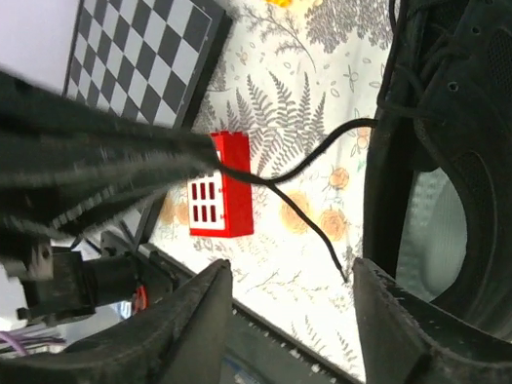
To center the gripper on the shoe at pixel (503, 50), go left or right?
Right
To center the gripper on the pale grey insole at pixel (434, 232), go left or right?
Right
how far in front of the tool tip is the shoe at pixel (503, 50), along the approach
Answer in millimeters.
91 mm
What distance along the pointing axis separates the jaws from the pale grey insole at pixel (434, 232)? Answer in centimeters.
5.7 cm
